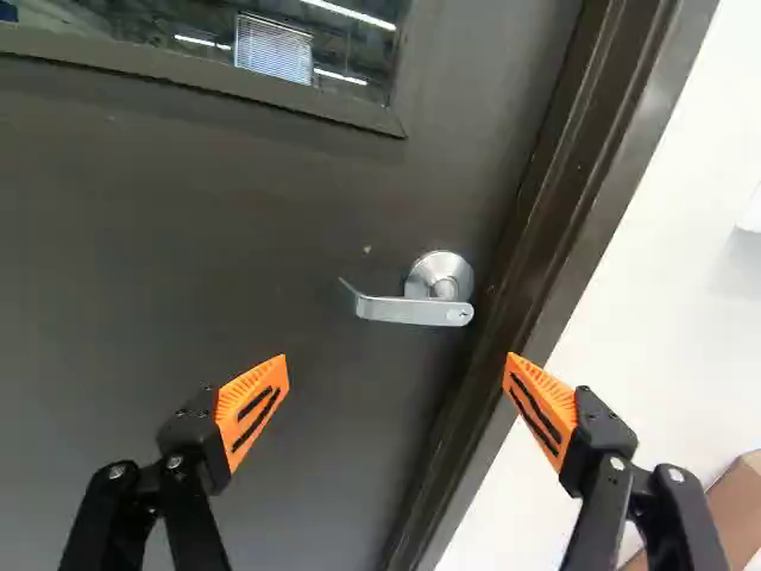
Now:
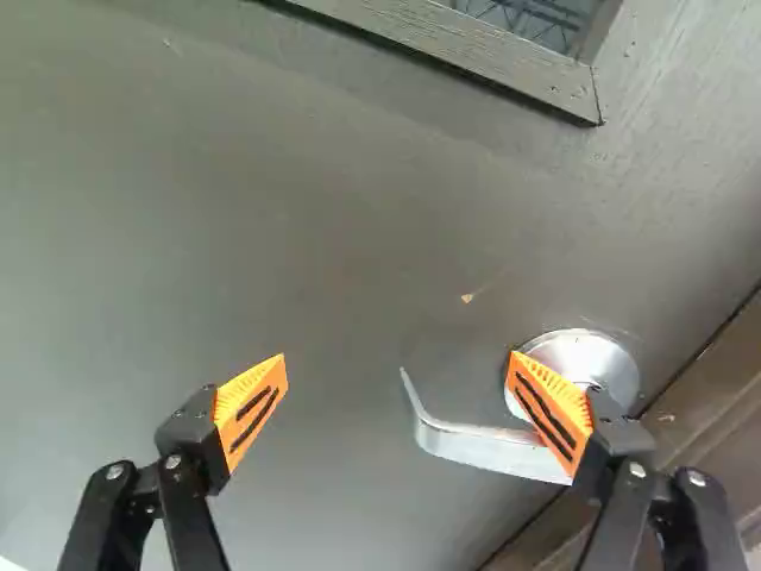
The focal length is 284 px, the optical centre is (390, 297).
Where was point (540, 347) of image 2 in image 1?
[418, 270]
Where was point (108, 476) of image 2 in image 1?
on the gripper
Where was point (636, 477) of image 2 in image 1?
on the gripper
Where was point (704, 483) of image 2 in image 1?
on the gripper
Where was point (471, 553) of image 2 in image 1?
[423, 421]
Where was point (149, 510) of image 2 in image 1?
on the gripper
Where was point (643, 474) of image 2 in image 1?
on the gripper
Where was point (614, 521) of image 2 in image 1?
on the gripper
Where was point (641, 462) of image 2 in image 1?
on the gripper
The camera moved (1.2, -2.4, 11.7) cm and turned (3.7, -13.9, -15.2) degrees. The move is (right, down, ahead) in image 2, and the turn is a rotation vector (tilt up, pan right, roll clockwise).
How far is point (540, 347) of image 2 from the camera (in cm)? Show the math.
Same point in image 1: (418, 270)
Lens distortion: small
Without the rotation = (418, 270) rotated by (-3.7, 13.9, 15.2) degrees = (494, 305)
Parallax in x = 494 - 540 = -46 px
Pixels from centre = 494 - 390 = 104 px
Depth = (focal length * move right - pixels from centre * move ahead) / parallax = (284 * 1.2 - 104 * 11.7) / (-46) = (340.8 - 1216.8) / (-46) = -876 / (-46) = 19.0 cm
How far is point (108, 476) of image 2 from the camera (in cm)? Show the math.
Same point in image 1: it moves with the camera, so can't triangulate
Estimated depth: about 9.7 cm
